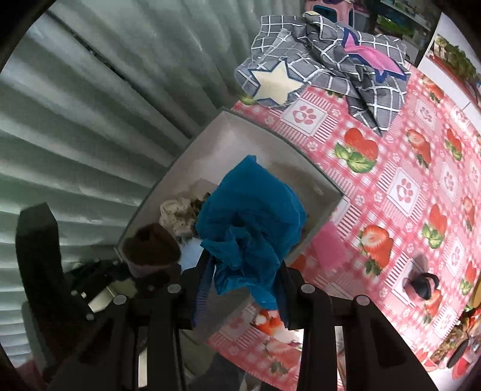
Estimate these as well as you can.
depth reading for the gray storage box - 12 in
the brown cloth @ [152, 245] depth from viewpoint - 6 in
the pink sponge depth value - 10 in
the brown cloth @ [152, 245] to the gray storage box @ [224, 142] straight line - 9 in
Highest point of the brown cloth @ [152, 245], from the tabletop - 7 in
